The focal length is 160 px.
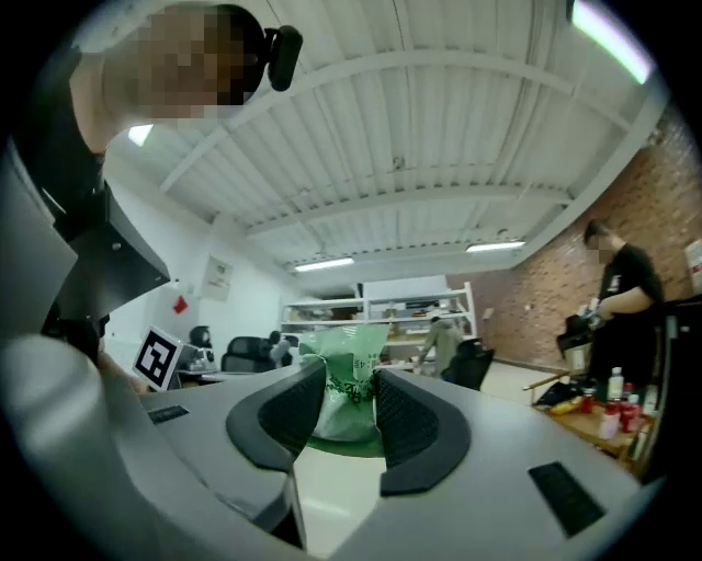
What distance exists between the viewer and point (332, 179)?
251.0 cm

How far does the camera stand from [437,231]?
342.9cm

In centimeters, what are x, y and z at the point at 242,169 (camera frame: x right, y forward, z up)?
(-177.9, 220.7, 195.1)

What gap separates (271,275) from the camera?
15.232 feet

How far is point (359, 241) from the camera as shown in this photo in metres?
4.068

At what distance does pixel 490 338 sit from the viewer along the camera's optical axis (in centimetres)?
476.8

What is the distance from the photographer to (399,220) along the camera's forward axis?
321.1 centimetres

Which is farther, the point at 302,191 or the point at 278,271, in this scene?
the point at 278,271

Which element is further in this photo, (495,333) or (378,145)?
(495,333)

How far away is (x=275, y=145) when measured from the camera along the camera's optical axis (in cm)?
185.8

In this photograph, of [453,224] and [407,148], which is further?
[453,224]

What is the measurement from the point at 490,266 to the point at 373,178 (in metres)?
4.482

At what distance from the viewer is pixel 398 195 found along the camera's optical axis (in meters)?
2.500

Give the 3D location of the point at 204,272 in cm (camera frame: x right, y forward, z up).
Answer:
(-262.7, 248.1, 20.4)

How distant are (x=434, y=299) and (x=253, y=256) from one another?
4615 millimetres

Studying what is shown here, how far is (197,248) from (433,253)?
17.044 ft

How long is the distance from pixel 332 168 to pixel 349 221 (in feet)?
3.937
